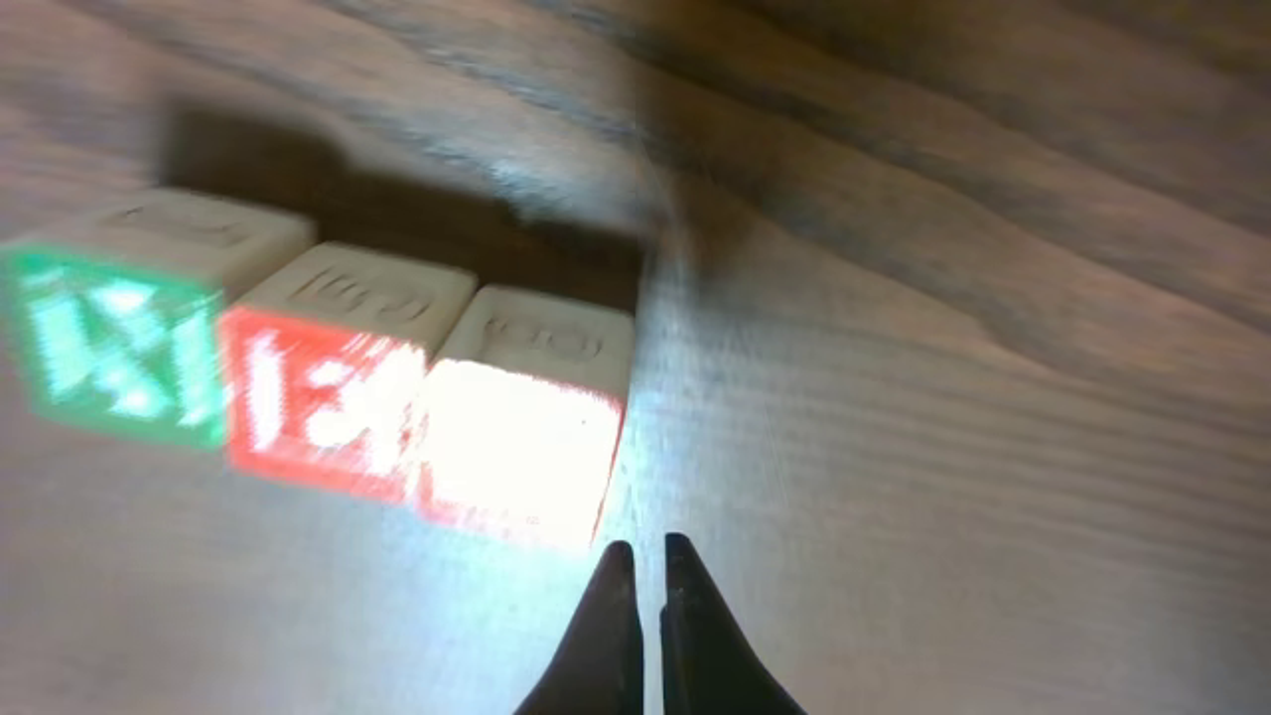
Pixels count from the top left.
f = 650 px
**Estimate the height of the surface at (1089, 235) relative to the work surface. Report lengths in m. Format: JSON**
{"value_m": 0.000}

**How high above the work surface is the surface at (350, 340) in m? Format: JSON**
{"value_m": 0.030}

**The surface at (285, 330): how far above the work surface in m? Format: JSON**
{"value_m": 0.030}

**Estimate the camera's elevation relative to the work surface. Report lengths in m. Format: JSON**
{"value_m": 0.111}

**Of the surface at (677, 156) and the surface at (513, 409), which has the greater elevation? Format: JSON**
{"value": "surface at (513, 409)"}

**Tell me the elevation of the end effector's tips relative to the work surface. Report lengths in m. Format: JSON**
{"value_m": 0.044}

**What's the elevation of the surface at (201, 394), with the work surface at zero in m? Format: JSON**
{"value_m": 0.030}

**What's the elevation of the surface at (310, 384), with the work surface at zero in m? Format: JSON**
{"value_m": 0.030}

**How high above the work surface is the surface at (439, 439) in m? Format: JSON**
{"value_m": 0.031}

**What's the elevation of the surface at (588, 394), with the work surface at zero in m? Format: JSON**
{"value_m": 0.031}

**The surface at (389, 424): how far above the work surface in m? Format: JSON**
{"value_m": 0.030}

